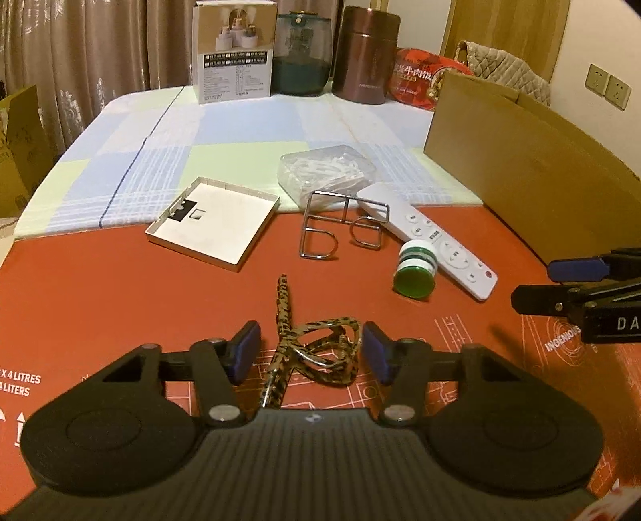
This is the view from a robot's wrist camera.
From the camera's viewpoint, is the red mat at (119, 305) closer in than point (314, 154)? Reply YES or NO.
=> YES.
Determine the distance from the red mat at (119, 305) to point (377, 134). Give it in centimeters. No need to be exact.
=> 40 centimetres.
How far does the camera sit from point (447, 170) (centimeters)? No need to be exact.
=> 36 centimetres.
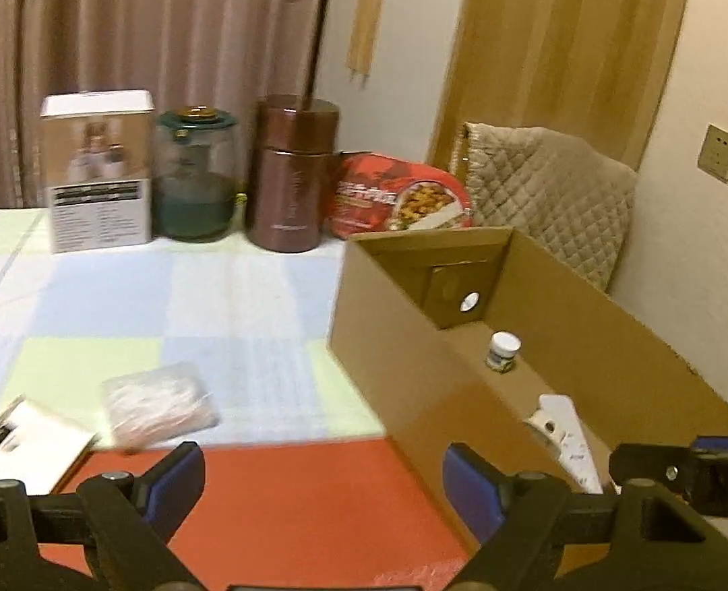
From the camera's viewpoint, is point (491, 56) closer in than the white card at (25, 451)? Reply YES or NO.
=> NO.
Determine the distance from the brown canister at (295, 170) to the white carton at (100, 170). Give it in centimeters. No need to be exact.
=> 24 centimetres.
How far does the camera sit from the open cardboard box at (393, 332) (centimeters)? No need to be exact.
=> 39 centimetres.
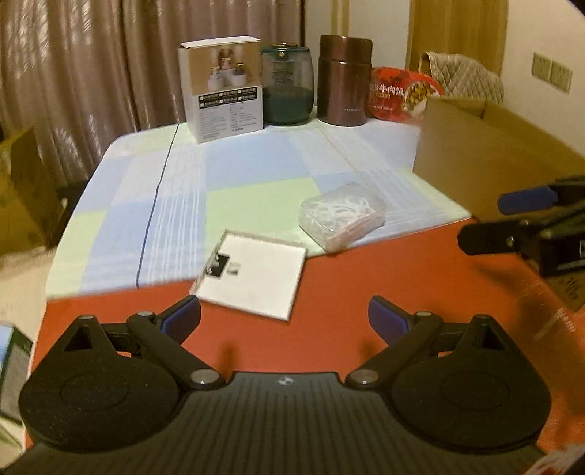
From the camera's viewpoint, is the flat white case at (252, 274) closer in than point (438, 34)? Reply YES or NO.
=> YES.
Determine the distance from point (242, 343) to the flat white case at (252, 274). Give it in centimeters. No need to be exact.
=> 7 centimetres.
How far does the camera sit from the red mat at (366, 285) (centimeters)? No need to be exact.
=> 24 centimetres.
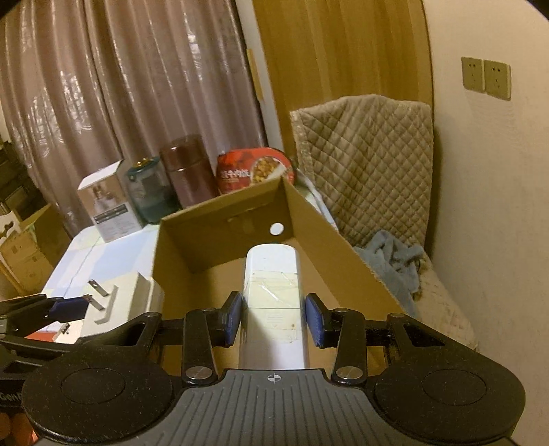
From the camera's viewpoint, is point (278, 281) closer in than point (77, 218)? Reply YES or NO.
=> YES.
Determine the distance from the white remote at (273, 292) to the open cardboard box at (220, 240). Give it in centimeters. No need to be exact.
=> 32 centimetres.
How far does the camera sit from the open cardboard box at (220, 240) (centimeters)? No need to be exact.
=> 44 centimetres.
